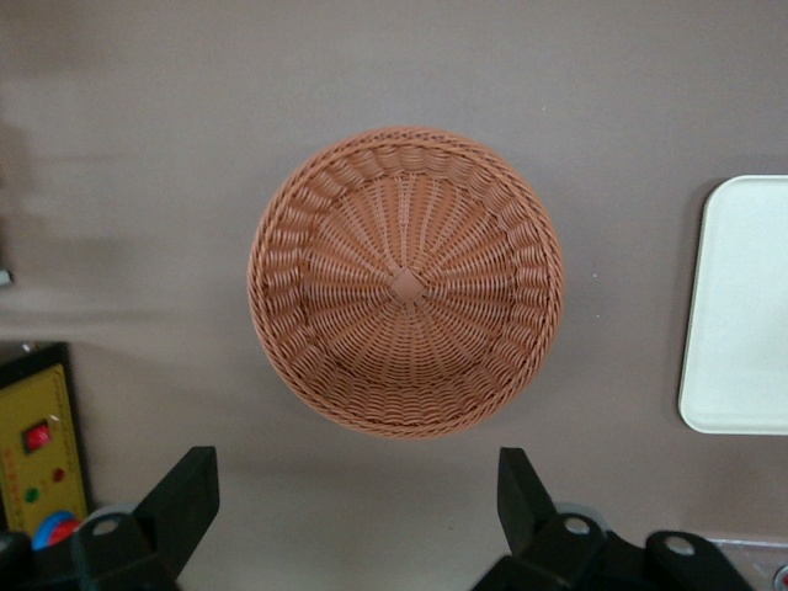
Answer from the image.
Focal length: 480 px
Operator: In the left-right direction, how far is the round wicker basket at (406, 271) from the fingers? Tell me briefly.
Robot: Roughly 0.9 in right for the round wicker basket at (406, 271).
Operator: Estimate the vertical offset, in the gripper frame, from the end-effector axis to the round wicker basket at (406, 271). Answer in a sentence.
Robot: Go 1.1 in up.
